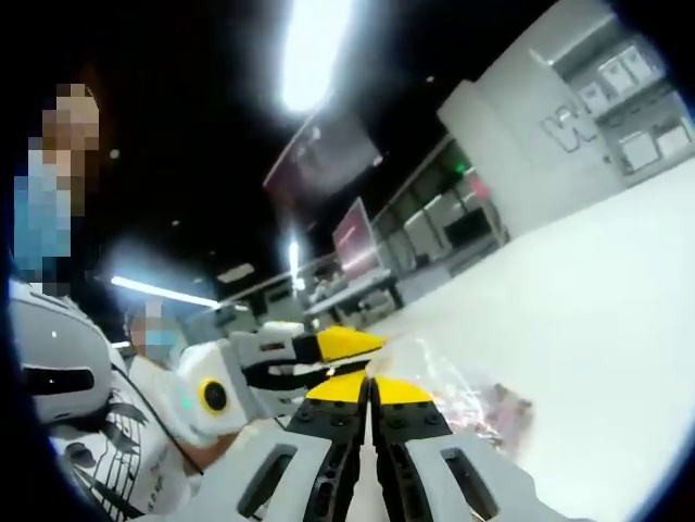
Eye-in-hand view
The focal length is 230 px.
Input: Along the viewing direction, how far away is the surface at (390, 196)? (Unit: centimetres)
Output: about 477.6 cm
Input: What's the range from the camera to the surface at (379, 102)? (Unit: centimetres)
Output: about 230.0 cm
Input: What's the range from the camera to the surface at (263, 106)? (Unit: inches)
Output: about 65.4 in
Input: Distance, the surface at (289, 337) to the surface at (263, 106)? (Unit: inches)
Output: about 94.9 in
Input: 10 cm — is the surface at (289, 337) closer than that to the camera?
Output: no
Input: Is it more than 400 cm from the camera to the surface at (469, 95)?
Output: no
